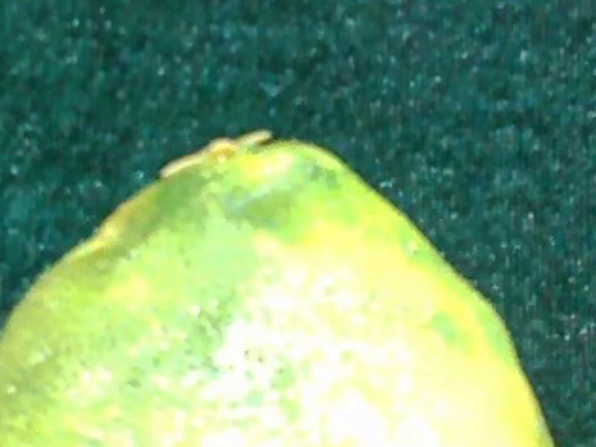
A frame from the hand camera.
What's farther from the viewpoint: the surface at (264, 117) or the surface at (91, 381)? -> surface at (264, 117)
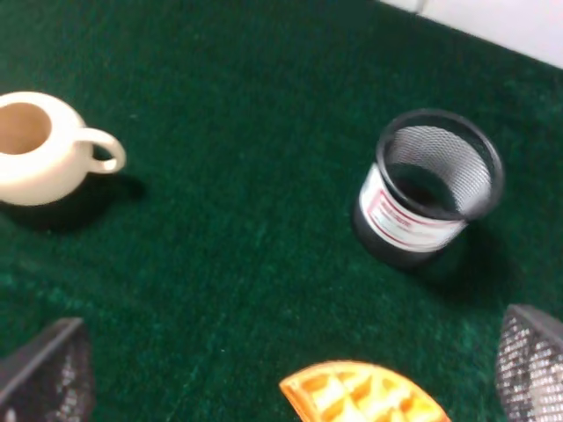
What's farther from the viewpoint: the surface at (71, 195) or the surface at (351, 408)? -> surface at (71, 195)
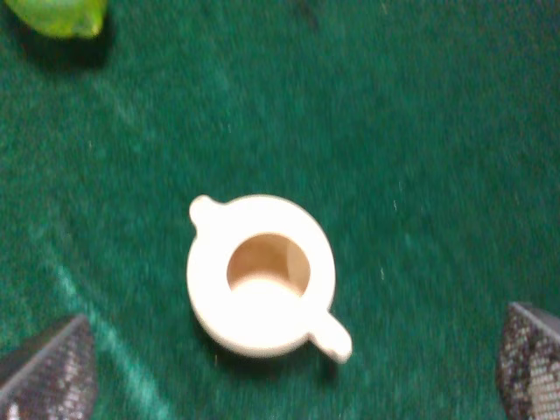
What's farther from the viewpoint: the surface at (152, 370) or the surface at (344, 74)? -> surface at (344, 74)
